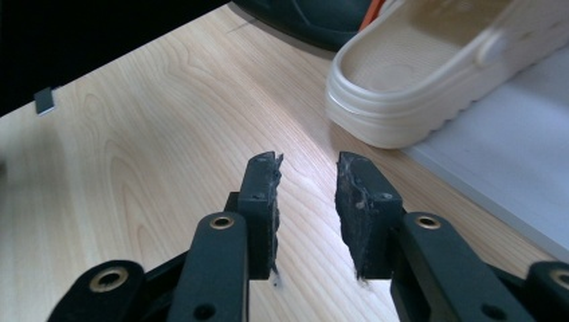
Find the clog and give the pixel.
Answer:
(430, 74)

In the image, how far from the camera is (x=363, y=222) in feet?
0.27

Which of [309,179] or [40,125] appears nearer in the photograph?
[309,179]

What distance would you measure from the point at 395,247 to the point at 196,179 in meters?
0.20

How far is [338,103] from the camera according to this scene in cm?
20.3

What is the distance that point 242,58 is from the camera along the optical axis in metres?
0.34

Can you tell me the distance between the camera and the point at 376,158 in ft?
0.76

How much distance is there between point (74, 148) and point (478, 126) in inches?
14.72

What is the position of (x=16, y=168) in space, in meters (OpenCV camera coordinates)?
(-0.275, 0.008, 0.298)

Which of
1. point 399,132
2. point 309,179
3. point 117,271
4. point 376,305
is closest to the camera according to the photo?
point 117,271

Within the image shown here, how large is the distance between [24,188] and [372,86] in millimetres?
332

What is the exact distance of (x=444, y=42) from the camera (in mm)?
232

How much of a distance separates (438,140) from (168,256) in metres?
0.22

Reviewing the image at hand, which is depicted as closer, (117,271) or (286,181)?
(117,271)

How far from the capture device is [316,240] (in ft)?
0.66

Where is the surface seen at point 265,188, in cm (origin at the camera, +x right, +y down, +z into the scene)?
(-0.5, 0.8, 8.2)

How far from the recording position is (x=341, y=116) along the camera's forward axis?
0.687ft

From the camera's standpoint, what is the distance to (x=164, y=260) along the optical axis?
212 millimetres
